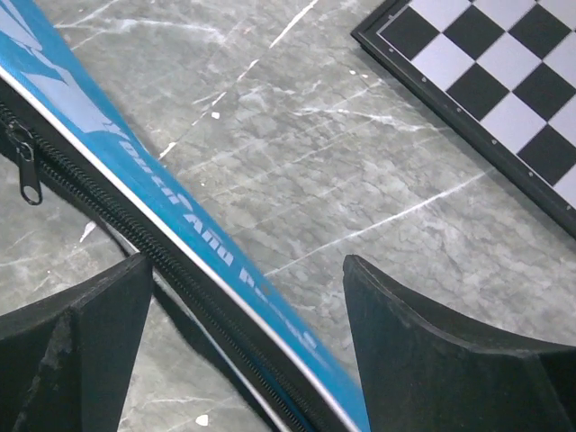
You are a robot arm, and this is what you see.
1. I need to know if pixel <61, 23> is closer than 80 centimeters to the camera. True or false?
True
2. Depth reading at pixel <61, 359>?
8.0 centimeters
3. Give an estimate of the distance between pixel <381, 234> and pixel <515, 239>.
10.4 centimeters
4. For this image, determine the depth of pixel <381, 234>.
31.6 centimeters
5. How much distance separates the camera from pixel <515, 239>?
31.7 centimeters
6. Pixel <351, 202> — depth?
32.0 centimeters
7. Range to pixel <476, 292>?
31.1 centimeters
